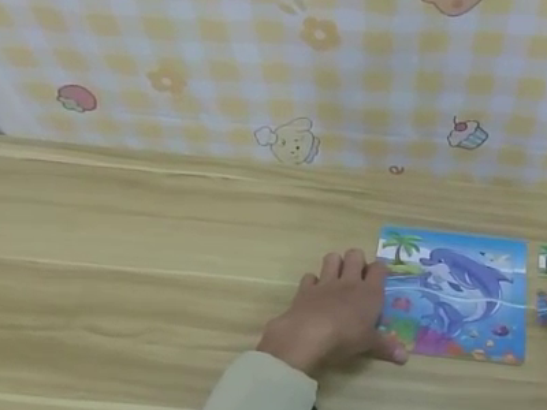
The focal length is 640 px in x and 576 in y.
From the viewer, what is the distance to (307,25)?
1.805 feet

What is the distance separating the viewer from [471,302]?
571 millimetres

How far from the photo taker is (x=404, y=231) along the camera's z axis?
2.092 ft

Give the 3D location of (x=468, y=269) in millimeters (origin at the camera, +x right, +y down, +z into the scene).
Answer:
(188, 69, 596)

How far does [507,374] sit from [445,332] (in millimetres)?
69

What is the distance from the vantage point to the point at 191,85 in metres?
0.636

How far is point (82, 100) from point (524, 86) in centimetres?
42.6

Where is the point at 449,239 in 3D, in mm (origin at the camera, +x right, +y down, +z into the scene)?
(176, 38, 624)

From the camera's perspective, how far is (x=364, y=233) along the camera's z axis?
0.638m

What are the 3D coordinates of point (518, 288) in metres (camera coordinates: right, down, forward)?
(0.232, 0.088, 0.575)

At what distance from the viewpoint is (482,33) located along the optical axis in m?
0.525

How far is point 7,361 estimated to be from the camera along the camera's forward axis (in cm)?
57.6

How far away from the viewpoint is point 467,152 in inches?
25.14

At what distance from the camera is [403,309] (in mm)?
576
